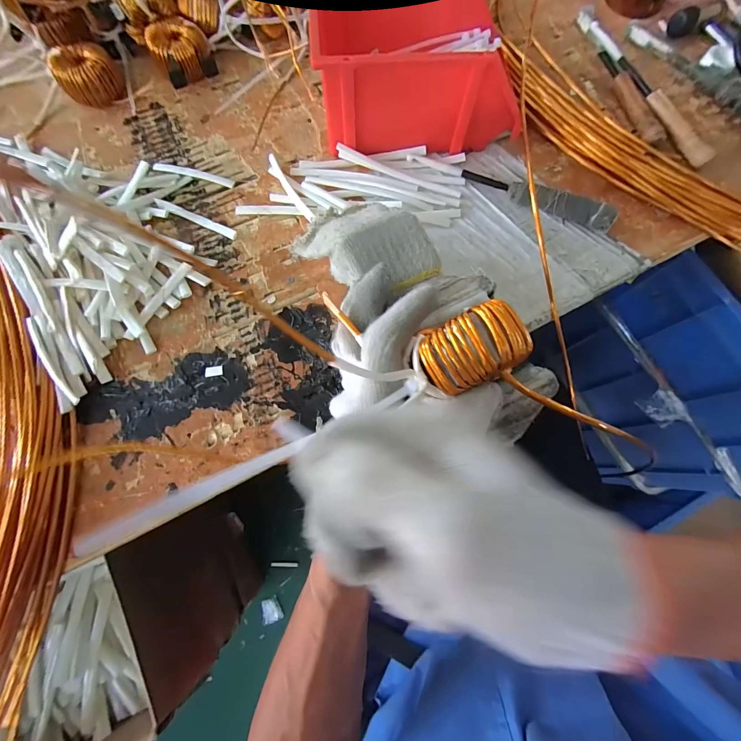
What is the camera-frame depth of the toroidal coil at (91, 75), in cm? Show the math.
Edges: (50, 73), (122, 74)
True size across the view ≈ 9.4 cm
Apparent size = √((122 − 50)² + (74 − 73)²) = 72 px
Focal length ≈ 340 px
Depth = focal length × true size / apparent size = 340 × 9.4 / 72 = 44.4 cm
